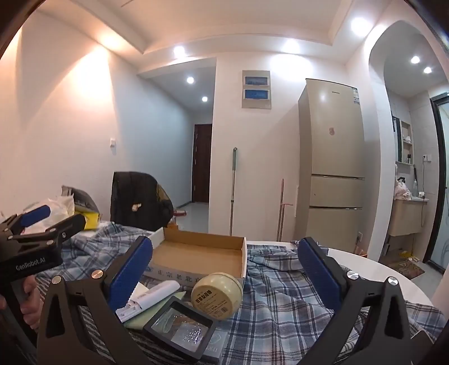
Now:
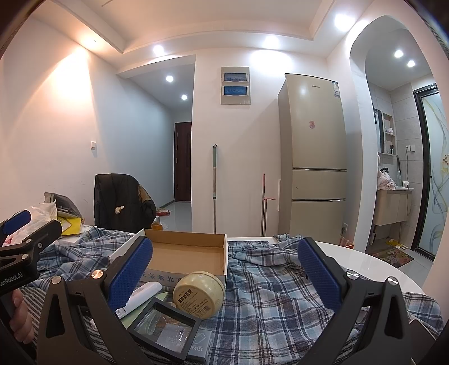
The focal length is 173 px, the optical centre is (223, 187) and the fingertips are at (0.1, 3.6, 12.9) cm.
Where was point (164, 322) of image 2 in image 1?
[181, 321]
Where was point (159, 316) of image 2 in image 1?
[176, 315]
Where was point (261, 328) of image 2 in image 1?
[275, 332]
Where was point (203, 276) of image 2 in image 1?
[223, 277]
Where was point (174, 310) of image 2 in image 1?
[192, 309]
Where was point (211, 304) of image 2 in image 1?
[229, 305]
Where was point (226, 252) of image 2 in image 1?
[245, 255]
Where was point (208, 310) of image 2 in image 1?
[225, 312]
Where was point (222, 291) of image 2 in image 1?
[241, 293]
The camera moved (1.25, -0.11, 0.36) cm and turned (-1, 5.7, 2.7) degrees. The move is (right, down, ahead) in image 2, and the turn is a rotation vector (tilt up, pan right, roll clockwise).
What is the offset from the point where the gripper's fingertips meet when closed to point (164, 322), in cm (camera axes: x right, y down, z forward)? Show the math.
In image 1: (181, 321)
Lens distortion: too large to triangulate
Estimated depth ≈ 17.0 cm
Right of the camera ≈ -8.0 cm
Down from the camera ≈ 18.2 cm
From the fingertips = (right, down, depth) − fingertips = (-8.0, 18.2, 17.0) − (0.1, 3.6, 12.9) = (-8.1, 14.6, 4.1) cm
Would closing now pinch that exact spot? no
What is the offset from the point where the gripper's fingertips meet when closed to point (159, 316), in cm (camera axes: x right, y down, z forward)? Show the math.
In image 1: (176, 315)
Lens distortion: too large to triangulate
Estimated depth ≈ 17.3 cm
Right of the camera ≈ -8.7 cm
Down from the camera ≈ 17.5 cm
From the fingertips = (right, down, depth) − fingertips = (-8.7, 17.5, 17.3) − (0.1, 3.6, 12.9) = (-8.8, 13.9, 4.4) cm
Would closing now pinch that exact spot? no
